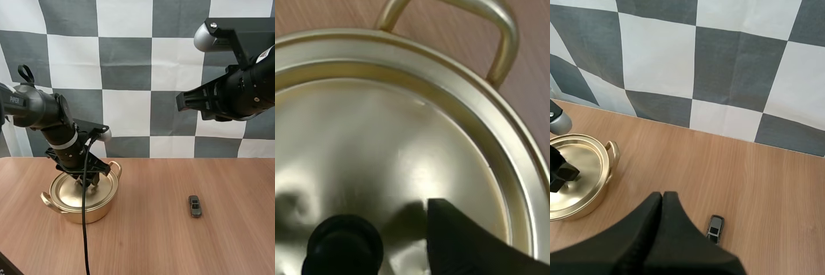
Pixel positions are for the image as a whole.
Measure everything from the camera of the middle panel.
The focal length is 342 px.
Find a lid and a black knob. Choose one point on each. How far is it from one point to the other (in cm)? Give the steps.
Lid: at (353, 135), depth: about 14.0 cm
Black knob: at (343, 262), depth: about 10.6 cm
Difference in the image plane: about 3.9 cm
Depth difference = 14.0 - 10.6 = 3.4 cm
Distance = sqrt(difference in the image plane^2 + depth difference^2) = sqrt(3.9^2 + 3.4^2) = 5.2 cm
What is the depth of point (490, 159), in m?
0.14
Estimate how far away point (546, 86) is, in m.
0.21
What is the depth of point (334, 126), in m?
0.14
